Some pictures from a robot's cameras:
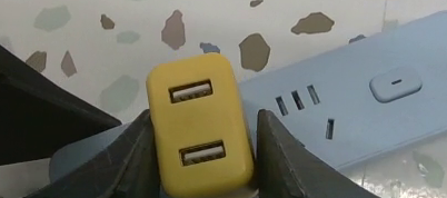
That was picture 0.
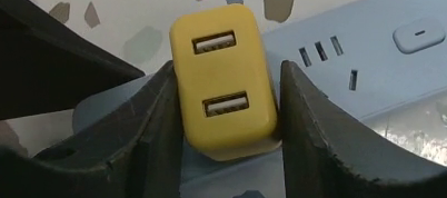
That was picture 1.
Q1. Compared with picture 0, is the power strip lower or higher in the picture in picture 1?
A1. Higher.

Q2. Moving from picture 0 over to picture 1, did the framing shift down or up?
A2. Down.

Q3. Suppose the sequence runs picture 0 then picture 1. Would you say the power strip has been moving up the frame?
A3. Yes.

